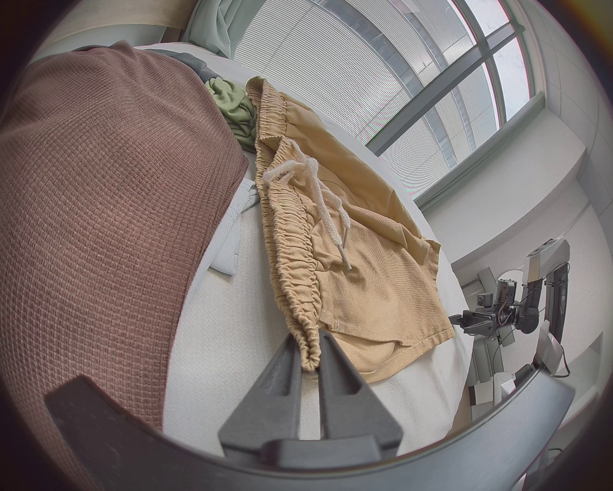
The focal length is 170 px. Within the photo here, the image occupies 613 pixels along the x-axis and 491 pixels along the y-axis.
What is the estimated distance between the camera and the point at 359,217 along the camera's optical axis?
19.8 cm

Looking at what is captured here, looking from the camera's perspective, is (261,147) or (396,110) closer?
(261,147)

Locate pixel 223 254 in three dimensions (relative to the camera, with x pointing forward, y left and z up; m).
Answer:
(0.092, 0.049, -0.005)

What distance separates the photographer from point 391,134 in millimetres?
1109

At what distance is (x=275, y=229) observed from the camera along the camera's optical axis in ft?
0.328

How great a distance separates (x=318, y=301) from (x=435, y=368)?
0.847 feet

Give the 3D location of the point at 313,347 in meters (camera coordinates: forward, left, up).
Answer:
(0.067, -0.003, -0.046)

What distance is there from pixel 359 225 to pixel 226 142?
168mm

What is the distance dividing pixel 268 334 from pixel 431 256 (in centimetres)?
43.9

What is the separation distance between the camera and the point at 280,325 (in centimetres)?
9.4

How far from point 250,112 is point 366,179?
0.168m

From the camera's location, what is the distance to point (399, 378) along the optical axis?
12.1 cm

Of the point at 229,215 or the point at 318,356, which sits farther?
the point at 229,215

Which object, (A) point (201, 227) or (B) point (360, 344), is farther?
(B) point (360, 344)

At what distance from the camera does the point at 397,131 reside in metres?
1.074

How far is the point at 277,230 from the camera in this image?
0.100m

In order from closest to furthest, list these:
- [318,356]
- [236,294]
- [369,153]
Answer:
[318,356] < [236,294] < [369,153]

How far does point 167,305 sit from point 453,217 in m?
2.284

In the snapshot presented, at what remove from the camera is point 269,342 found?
8.4 cm

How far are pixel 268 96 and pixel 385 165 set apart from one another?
1349mm

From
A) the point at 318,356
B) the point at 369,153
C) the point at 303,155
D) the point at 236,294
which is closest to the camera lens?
the point at 318,356

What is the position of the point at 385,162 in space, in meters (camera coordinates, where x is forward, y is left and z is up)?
(1.354, -0.745, 0.780)

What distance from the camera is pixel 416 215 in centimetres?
74.6
